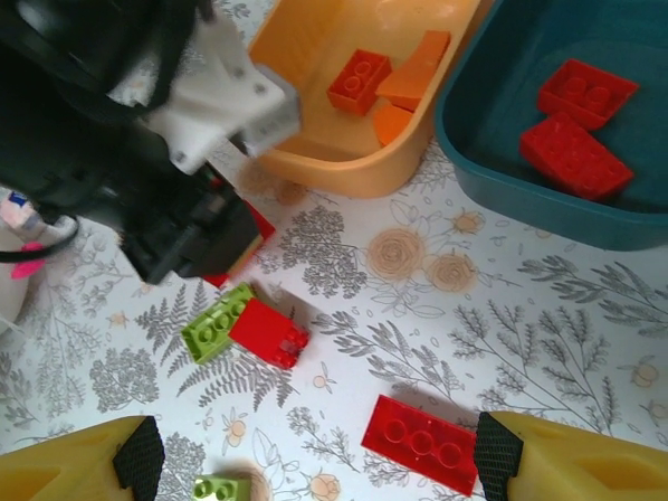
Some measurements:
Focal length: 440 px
Tell me: does a rightward step of the gripper take it toward the teal container at pixel (x=525, y=39)? (yes/no)
Answer: Yes.
The orange container at pixel (x=306, y=39) vs. the light green lego at pixel (x=219, y=500): which is farther from the gripper fingertips?
Answer: The orange container.
Camera-relative depth: does the orange container at pixel (x=306, y=39) move closer or farther to get to the red lego at pixel (x=430, y=446)?
Answer: Closer.
